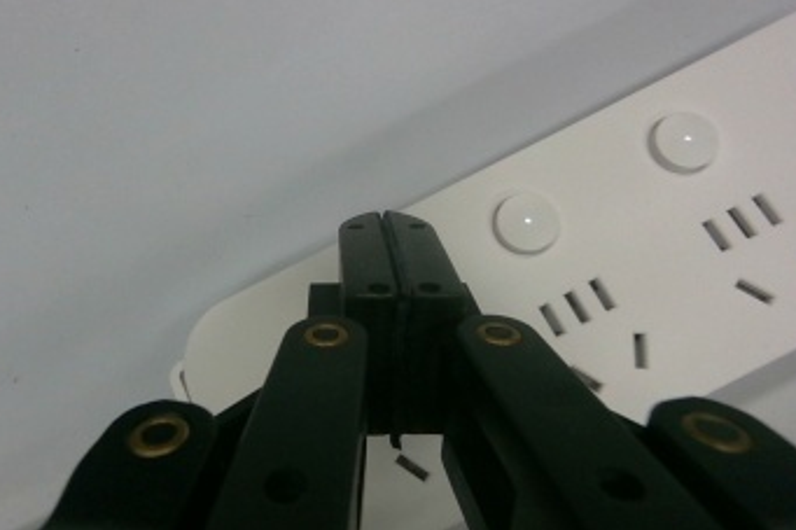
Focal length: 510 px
If the image were mirrored left to right before planning, on which side, right or left, would the white power strip appear? -> left
Is the strip of image to the left of the white power strip wider than the strip to its right? -> yes
